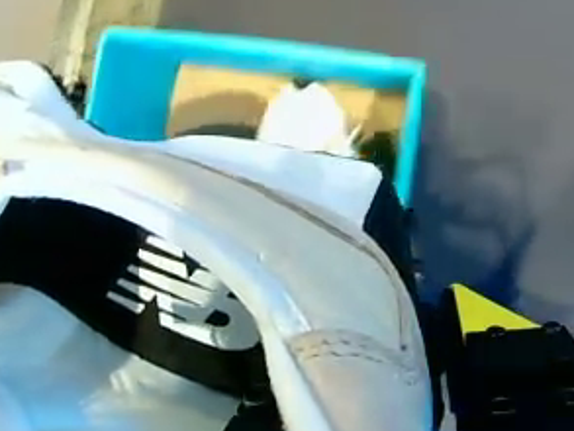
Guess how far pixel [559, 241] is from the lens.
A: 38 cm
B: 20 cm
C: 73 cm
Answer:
A: 38 cm
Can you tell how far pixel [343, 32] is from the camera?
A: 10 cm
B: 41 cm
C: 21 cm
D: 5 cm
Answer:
B: 41 cm
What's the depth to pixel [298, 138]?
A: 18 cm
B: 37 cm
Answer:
B: 37 cm
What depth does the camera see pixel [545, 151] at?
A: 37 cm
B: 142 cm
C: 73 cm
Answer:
A: 37 cm
